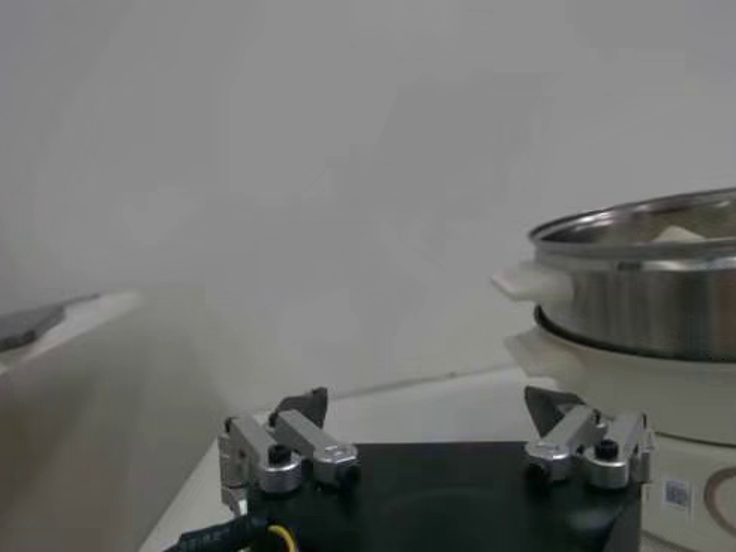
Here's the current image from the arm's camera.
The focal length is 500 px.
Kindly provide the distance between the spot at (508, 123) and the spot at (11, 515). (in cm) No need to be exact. 94
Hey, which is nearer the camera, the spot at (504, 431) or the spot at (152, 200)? spot at (504, 431)
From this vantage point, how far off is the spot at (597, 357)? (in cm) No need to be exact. 32
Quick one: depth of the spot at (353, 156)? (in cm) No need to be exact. 68
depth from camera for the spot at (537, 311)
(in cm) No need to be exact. 41
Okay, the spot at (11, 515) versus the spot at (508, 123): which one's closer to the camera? spot at (508, 123)
